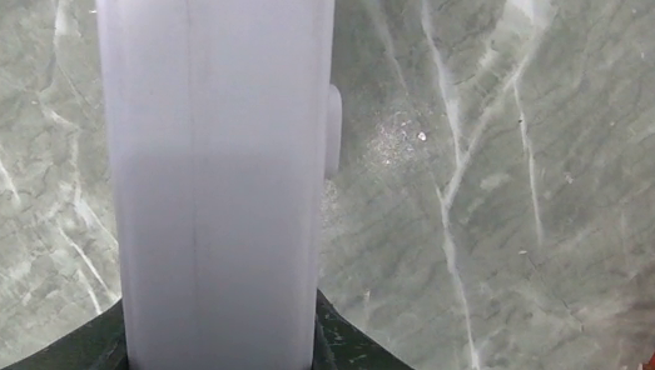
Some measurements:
1. Using depth, how far is the white socket strip at (217, 103) from the spot at pixel (561, 28) (m)? Reply in plain English.
Taking depth into account, the white socket strip at (217, 103) and the spot at pixel (561, 28) are 0.127 m apart.
2. Compare the depth of the spot at pixel (229, 23) and the spot at pixel (517, 254). Which is farther? Reply in plain English.
Depth comparison of the spot at pixel (229, 23) and the spot at pixel (517, 254): the farther is the spot at pixel (517, 254).
3. Quick one: depth of the white socket strip at (217, 103) (m)? Reply in plain English.
Seen from the camera, the white socket strip at (217, 103) lies at a depth of 0.072 m.
